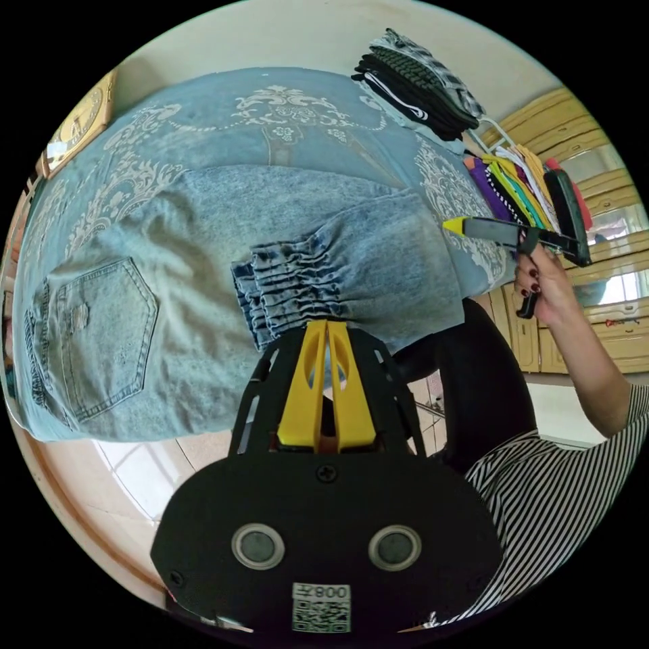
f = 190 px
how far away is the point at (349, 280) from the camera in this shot 25 centimeters
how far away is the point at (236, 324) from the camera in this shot 22 centimeters
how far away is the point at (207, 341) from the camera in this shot 20 centimeters
